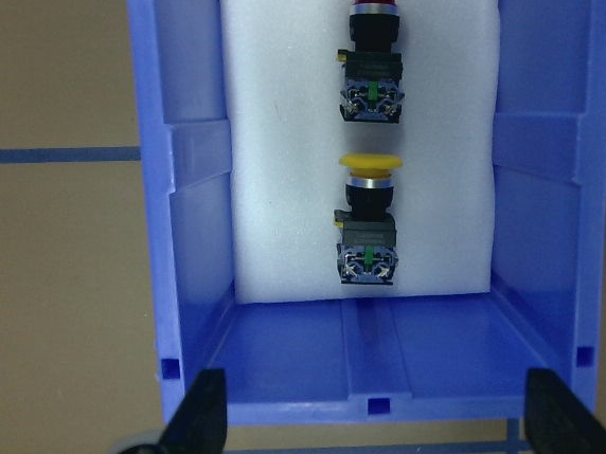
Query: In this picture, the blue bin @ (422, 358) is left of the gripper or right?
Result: right
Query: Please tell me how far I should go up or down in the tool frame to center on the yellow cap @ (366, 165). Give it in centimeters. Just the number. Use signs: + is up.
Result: 6.4
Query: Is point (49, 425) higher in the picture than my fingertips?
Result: no
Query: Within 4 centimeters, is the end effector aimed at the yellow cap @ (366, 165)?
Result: no
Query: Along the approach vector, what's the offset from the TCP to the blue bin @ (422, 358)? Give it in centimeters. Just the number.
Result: 10.1
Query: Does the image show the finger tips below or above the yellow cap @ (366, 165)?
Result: below
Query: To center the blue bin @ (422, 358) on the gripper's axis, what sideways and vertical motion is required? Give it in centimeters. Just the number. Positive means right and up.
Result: [3.0, -3.9]
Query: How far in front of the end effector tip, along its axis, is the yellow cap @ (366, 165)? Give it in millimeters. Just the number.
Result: 134
